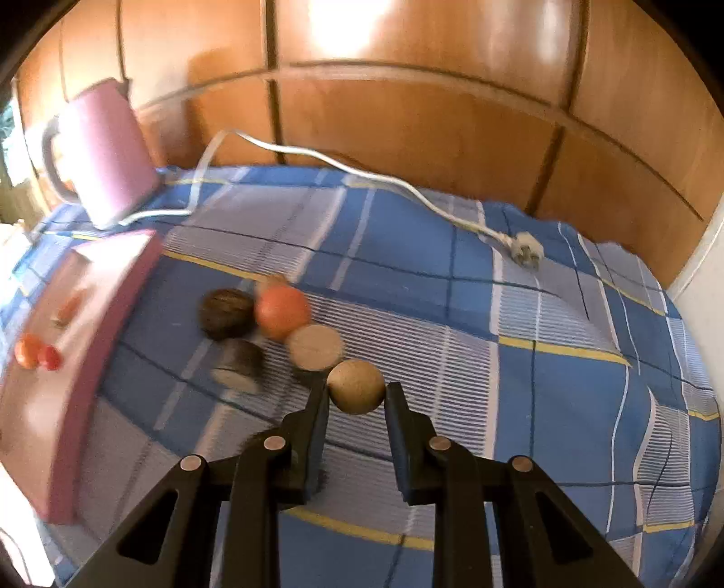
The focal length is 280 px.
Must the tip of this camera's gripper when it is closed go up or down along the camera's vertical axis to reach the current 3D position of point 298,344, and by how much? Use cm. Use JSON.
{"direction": "up", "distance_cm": 1.9}

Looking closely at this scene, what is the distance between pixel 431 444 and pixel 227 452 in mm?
124

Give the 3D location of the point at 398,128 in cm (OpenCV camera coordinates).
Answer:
(5.4, -23.4, 28.9)

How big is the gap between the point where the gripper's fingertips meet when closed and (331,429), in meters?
0.04

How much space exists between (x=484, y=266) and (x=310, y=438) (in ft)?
0.64

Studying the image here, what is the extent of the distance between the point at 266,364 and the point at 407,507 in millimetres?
125

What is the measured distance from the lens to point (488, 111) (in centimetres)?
23.6

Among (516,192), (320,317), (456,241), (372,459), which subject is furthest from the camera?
(516,192)

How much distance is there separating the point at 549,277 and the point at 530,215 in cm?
13.9

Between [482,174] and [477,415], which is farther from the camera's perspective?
[482,174]

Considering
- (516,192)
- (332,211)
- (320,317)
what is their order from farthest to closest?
(516,192) > (332,211) > (320,317)

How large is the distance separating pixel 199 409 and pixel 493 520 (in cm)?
19.2

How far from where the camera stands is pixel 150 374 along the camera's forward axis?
162mm

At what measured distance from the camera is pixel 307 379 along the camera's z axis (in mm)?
155

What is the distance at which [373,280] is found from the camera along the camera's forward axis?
0.22 metres

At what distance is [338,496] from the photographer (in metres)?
0.13

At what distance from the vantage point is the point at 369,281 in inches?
8.77

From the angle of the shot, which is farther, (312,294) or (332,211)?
(332,211)

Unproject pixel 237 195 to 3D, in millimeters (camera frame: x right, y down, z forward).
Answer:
(-150, -152, 307)

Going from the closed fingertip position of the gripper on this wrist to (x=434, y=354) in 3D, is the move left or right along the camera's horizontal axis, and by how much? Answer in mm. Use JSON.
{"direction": "right", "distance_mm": 52}

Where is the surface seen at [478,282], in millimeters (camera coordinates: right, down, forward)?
(99, -26, 208)

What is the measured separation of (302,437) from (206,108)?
0.49 meters

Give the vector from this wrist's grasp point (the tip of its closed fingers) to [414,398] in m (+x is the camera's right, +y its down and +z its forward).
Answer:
(0.035, 0.016, 0.036)

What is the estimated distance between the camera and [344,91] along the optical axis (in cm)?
26.5

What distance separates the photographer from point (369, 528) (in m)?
0.12

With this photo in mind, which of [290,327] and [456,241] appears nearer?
[290,327]

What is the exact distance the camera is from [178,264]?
230 millimetres
